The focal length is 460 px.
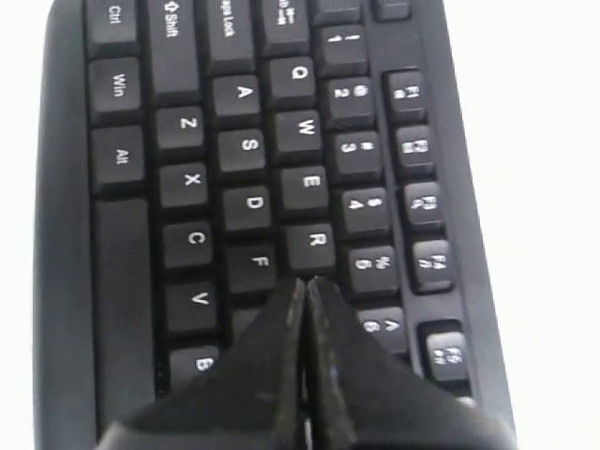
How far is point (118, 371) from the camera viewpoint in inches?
5.41

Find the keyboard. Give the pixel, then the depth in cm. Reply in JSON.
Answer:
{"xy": [248, 201], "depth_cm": 14.7}

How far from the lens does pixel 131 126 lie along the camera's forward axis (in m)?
0.150

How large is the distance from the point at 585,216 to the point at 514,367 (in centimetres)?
6.2

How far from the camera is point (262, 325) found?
8.9 cm

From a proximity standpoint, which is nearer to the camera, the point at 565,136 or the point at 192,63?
the point at 192,63

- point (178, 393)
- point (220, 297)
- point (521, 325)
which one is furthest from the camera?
point (521, 325)

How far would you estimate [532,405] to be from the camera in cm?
16.2

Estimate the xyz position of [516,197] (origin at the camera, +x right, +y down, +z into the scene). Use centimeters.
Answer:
(8.0, -0.3, 17.3)

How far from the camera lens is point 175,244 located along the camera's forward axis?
0.469ft

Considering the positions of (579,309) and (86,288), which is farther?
(579,309)

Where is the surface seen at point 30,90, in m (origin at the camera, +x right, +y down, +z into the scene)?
(-0.097, -0.042, 0.168)

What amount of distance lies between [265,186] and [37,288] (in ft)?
0.257

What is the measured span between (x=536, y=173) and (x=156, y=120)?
13.8 centimetres

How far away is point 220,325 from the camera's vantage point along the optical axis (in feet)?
0.462

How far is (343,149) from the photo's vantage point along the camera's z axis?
0.151 m

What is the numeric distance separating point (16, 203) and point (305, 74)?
0.108m

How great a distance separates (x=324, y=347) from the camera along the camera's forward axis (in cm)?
8.1
